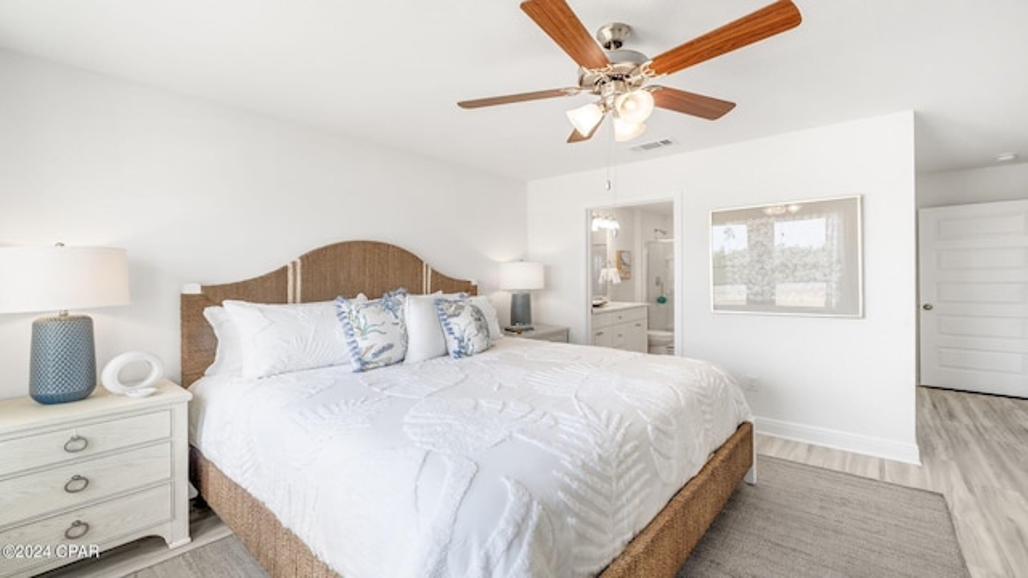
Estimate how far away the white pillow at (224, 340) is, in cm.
244.5
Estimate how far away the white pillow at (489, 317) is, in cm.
333.1
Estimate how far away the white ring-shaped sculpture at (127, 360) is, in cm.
200.4
